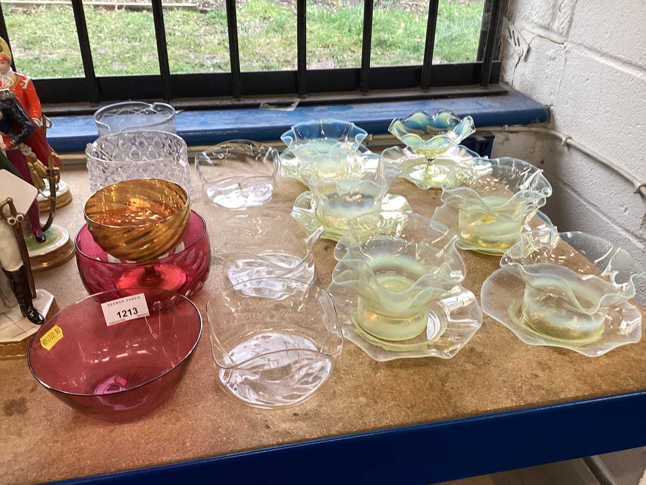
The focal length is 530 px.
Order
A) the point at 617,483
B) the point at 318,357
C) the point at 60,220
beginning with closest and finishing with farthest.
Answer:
the point at 318,357
the point at 60,220
the point at 617,483

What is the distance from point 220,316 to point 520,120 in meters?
1.20

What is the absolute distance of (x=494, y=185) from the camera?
1102 millimetres

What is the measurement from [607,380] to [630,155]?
0.78m

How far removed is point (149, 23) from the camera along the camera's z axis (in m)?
1.57

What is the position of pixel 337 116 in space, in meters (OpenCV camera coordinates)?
(0.04, -0.37, 1.57)

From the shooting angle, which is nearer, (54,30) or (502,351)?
(502,351)

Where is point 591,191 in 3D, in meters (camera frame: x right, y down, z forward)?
(0.71, -0.13, 1.41)

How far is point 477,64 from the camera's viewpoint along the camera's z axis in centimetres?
176

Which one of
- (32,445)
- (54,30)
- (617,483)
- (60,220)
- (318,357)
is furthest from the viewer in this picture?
(54,30)

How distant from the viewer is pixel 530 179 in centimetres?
105

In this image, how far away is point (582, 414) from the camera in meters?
0.66

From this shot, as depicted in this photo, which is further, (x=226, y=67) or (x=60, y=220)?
(x=226, y=67)

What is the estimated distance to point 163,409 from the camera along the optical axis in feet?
2.05

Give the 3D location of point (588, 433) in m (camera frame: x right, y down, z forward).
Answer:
(0.34, 0.24, 0.68)

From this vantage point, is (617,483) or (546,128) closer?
(617,483)

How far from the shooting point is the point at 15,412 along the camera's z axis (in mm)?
618

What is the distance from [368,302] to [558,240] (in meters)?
0.39

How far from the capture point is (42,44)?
1548 millimetres

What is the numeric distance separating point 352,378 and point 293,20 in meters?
1.29

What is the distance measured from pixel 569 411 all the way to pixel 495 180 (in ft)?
1.88

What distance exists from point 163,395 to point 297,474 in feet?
0.58

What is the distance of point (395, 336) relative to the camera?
28.2 inches
